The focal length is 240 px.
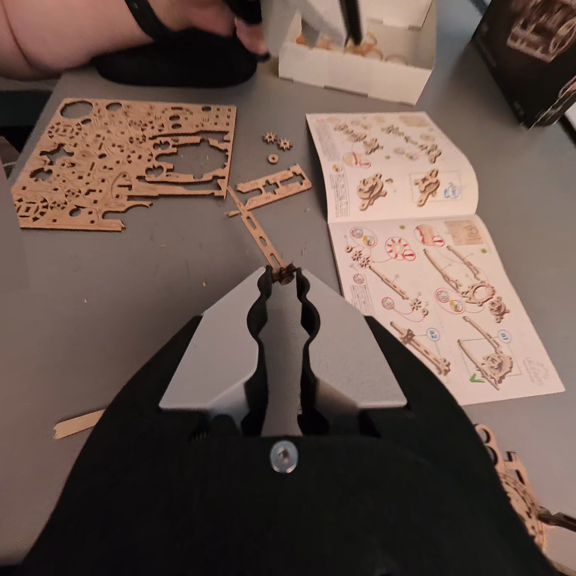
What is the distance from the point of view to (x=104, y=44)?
25.4 cm

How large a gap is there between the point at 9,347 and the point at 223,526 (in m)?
0.213

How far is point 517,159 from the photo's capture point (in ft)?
0.849

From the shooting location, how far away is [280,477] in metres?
0.047

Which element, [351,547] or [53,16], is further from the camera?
[53,16]

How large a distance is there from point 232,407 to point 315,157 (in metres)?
0.247

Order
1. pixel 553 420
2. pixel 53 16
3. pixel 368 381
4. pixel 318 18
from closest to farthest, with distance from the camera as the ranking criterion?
1. pixel 368 381
2. pixel 318 18
3. pixel 553 420
4. pixel 53 16

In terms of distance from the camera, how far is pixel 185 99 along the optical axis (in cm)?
26.9

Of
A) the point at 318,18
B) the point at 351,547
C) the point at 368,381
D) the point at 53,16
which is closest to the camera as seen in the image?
the point at 351,547

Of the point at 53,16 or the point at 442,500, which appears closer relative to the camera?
the point at 442,500

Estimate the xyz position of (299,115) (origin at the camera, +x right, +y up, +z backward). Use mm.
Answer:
(13, 192, -269)

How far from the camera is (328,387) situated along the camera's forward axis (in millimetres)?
68

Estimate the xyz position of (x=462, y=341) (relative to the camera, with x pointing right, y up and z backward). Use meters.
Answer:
(0.129, -0.040, -0.179)

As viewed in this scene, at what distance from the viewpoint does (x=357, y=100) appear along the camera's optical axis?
0.285 metres

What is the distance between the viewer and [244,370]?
0.073 m

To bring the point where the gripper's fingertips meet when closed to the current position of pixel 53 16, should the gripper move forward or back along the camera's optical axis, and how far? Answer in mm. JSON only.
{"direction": "forward", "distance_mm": 82}

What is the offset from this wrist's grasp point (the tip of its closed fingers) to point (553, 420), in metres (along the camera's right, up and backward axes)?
(0.179, -0.102, -0.009)

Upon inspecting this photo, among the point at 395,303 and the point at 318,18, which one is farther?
the point at 395,303

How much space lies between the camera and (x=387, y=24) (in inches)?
13.96

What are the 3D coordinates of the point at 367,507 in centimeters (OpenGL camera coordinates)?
(1.4, -3.9, -4.3)

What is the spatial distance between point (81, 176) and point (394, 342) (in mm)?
285

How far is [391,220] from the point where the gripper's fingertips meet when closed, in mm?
124

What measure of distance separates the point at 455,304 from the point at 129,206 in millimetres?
281

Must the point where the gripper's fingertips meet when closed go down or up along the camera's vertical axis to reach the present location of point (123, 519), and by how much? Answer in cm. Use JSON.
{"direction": "down", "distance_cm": 5.3}

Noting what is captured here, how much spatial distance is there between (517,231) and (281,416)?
10.28 inches

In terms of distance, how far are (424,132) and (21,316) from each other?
0.389 metres

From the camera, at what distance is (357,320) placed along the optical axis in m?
0.092
